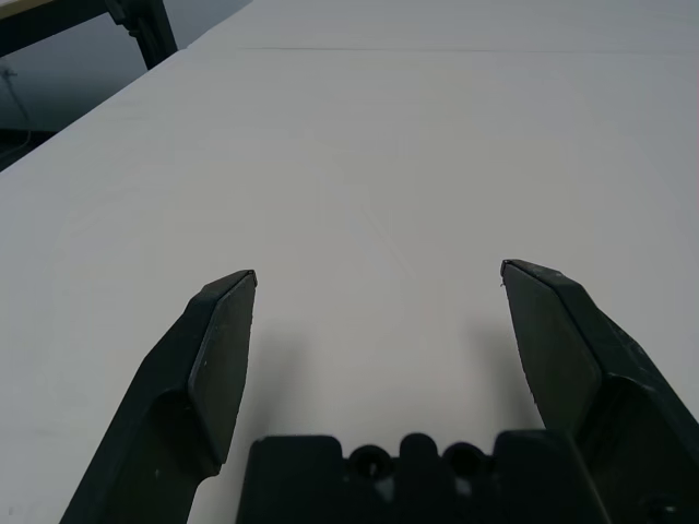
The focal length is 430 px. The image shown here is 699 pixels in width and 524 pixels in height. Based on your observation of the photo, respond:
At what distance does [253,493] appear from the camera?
0.198ft

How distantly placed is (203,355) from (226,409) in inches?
0.70

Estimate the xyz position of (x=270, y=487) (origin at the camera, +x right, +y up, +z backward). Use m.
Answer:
(-0.012, -0.032, -0.061)

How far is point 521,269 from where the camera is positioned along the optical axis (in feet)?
0.381

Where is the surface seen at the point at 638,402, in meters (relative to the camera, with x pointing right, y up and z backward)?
(0.050, -0.024, -0.075)

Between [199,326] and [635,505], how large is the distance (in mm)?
88

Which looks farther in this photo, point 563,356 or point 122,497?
point 563,356

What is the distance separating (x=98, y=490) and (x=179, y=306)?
11.8 cm

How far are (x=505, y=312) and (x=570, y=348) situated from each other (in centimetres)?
7.8

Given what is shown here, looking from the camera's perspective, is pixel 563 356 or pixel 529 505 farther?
pixel 563 356

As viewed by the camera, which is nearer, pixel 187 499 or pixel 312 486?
pixel 312 486

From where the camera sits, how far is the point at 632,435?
7.6 centimetres

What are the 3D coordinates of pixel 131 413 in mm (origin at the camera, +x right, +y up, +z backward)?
(-38, -25, -73)

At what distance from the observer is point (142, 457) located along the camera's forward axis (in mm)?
71

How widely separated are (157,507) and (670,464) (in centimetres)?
8.5

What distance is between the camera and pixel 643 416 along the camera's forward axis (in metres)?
0.073

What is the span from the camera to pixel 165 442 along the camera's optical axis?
0.258 ft

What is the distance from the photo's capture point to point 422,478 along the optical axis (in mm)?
61

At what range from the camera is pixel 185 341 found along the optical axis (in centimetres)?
8.8

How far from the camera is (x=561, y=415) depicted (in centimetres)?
9.0

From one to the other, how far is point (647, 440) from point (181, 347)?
0.086 m
